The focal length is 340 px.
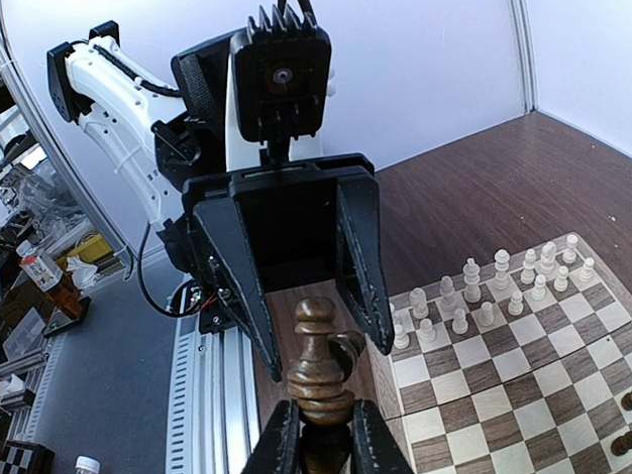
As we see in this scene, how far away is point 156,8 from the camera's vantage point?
44.1 centimetres

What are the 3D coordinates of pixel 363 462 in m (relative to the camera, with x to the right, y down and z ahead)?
(0.011, 0.050, 0.064)

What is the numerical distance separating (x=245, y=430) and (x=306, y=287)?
0.696ft

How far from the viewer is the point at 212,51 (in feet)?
0.604

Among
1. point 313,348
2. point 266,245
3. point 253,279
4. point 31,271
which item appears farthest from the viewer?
point 31,271

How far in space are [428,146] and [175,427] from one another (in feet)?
2.313

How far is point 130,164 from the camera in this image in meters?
0.389

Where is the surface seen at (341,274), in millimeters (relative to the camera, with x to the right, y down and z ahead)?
(13, 20, 178)

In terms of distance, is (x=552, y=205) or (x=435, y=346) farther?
(x=552, y=205)

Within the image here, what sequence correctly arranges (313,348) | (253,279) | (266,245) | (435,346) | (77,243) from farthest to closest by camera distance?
(77,243) > (435,346) > (266,245) > (253,279) > (313,348)

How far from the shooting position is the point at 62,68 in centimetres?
27.8

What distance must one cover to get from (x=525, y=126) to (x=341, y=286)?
25.73 inches

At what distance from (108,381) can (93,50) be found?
47.4 cm

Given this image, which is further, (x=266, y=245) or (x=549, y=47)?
(x=549, y=47)

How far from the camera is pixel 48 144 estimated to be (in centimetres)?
50.7

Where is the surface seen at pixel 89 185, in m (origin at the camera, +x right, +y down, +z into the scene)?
(-0.464, -0.105, 0.590)

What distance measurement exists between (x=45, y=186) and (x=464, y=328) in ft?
3.419

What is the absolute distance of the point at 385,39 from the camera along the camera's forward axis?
22.33 inches

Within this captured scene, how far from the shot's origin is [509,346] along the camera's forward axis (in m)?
0.278

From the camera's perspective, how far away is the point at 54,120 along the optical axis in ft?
1.643

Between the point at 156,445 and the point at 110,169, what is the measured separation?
1.669ft

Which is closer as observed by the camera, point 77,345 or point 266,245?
point 266,245

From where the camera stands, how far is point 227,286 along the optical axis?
167mm
